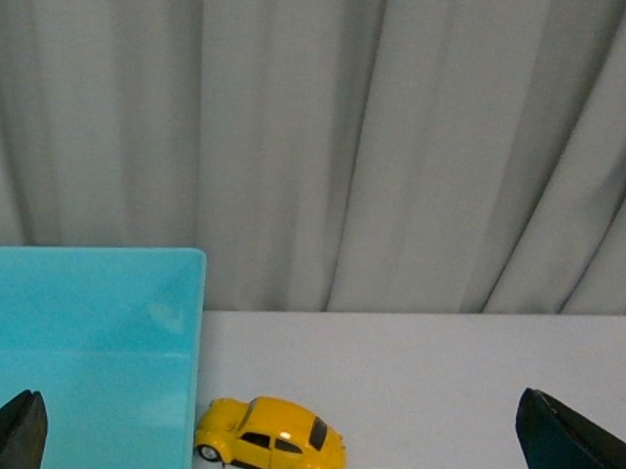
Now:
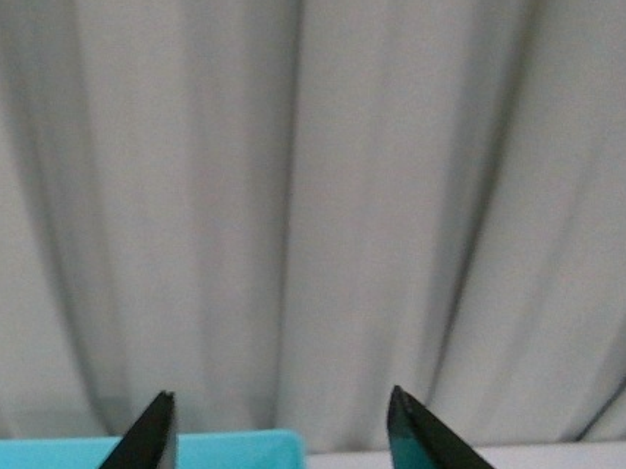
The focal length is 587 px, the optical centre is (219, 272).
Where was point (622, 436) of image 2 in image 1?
[519, 309]
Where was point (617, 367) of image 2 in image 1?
[507, 226]
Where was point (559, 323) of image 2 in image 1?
[446, 167]
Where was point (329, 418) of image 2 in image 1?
[243, 266]
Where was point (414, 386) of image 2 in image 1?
[320, 235]
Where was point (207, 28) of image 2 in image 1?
out of view
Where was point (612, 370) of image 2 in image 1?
[501, 229]
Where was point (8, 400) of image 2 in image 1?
out of view
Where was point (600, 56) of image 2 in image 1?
out of view
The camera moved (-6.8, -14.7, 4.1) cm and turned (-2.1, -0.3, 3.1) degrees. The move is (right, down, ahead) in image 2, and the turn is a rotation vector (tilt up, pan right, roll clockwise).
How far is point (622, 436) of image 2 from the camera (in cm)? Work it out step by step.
Match in image 1: (519, 309)
Lens distortion: small
Without the rotation = (519, 309) rotated by (2.1, 0.3, -3.1) degrees = (524, 271)
Parallax in y = 271 - 436 = -165 px
Pixels from centre = 271 - 272 = -1 px
Depth = (focal length * move down - pixels from centre * move ahead) / parallax = (587 * (-14.7) - (-1) * 4.1) / (-165) = (-8628.9 - (-4.1)) / (-165) = -8624.8 / (-165) = 52.3 cm
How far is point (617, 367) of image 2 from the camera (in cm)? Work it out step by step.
Match in image 1: (507, 226)
Lens distortion: small
Without the rotation = (507, 226) rotated by (2.1, 0.3, -3.1) degrees = (508, 188)
Parallax in y = 188 - 367 = -179 px
Pixels from centre = 188 - 272 = -84 px
Depth = (focal length * move down - pixels from centre * move ahead) / parallax = (587 * (-14.7) - (-84) * 4.1) / (-179) = (-8628.9 - (-344.4)) / (-179) = -8284.5 / (-179) = 46.3 cm
